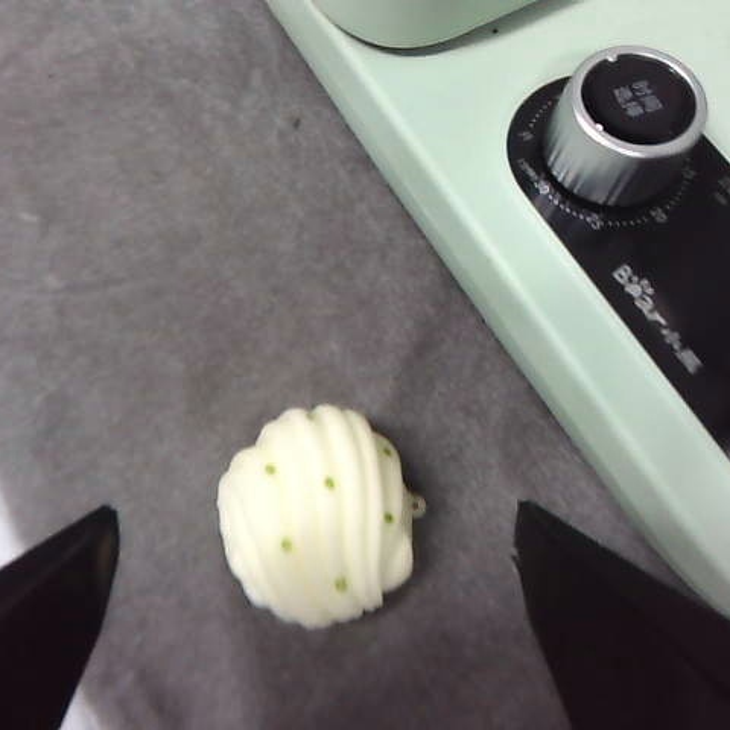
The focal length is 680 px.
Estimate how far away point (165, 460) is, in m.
0.208
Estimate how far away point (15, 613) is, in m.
0.088
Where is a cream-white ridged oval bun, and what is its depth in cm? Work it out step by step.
Location: (318, 516)
Edges: (267, 424), (368, 610)
Size in the image = √((368 − 267)² + (610 − 424)²) = 212 px
Real size ≈ 5.3 cm
Depth = focal length × real size / size in the image = 680 × 5.3 / 212 = 17.0 cm
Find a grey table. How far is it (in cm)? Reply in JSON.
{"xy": [123, 274], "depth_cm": 22.9}
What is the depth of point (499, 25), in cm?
19.2
